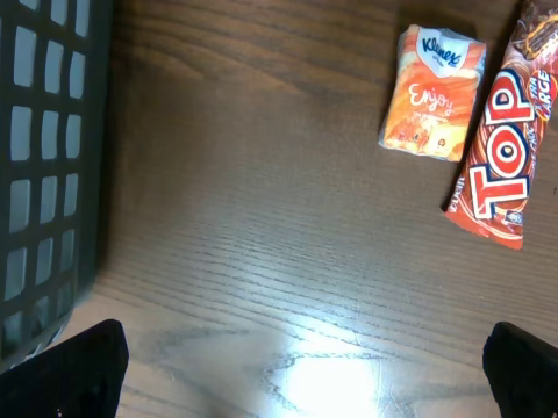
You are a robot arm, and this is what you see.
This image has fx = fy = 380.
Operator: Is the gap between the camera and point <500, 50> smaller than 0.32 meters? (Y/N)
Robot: Y
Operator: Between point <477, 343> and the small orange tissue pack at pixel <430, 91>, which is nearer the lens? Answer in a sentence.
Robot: Comparing how far the small orange tissue pack at pixel <430, 91> and point <477, 343> are from the camera, the nearer is the small orange tissue pack at pixel <430, 91>.
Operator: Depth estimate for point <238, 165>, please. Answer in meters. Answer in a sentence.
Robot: The estimated depth of point <238, 165> from the camera is 0.279 meters.
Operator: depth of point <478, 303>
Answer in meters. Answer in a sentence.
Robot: Point <478, 303> lies at roughly 0.267 meters from the camera.
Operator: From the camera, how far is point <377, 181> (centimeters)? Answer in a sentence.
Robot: Point <377, 181> lies at roughly 26.6 centimeters from the camera.
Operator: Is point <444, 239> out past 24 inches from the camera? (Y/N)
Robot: N
